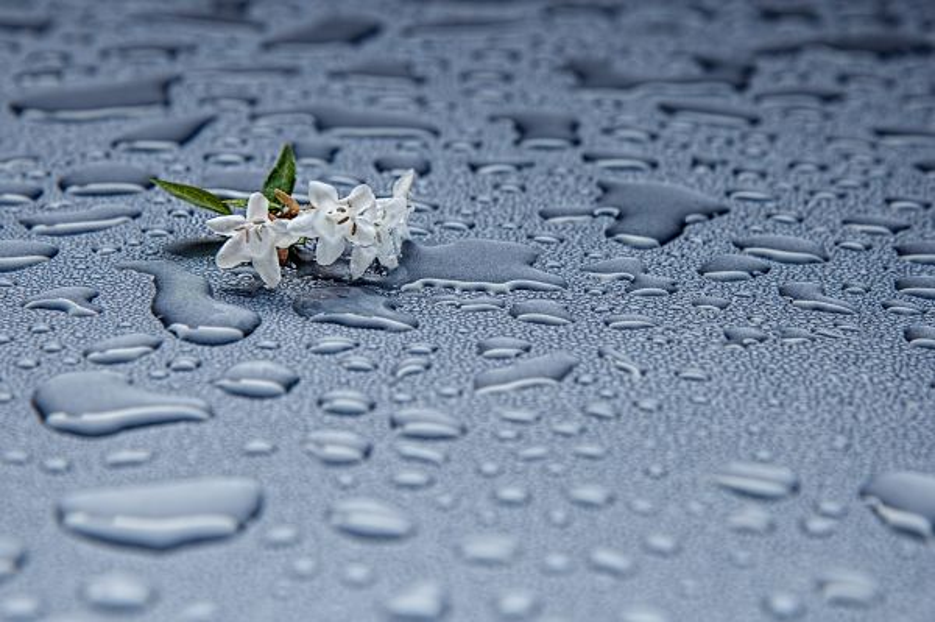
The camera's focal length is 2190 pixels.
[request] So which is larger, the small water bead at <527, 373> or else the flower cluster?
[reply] The flower cluster
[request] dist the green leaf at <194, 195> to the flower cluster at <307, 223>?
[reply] 1.1 inches
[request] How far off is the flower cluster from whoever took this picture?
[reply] 15.8 inches
